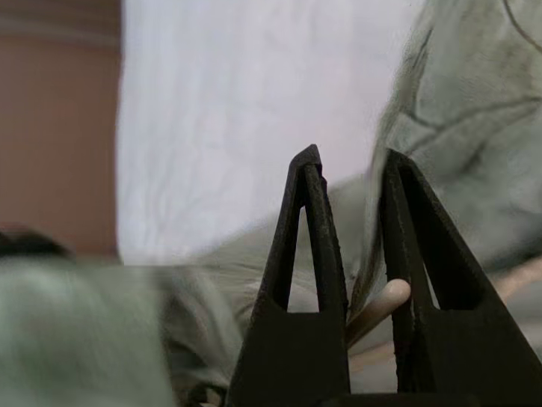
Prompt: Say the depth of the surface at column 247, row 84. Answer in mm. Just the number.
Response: 586

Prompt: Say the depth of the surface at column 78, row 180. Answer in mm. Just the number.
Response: 1389

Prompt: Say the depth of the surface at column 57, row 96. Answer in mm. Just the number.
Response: 1306

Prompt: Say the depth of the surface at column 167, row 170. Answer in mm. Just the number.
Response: 755

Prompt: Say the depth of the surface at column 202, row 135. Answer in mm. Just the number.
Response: 667

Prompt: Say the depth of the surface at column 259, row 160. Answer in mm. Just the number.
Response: 578

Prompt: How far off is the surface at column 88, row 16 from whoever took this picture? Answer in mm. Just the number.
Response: 1269

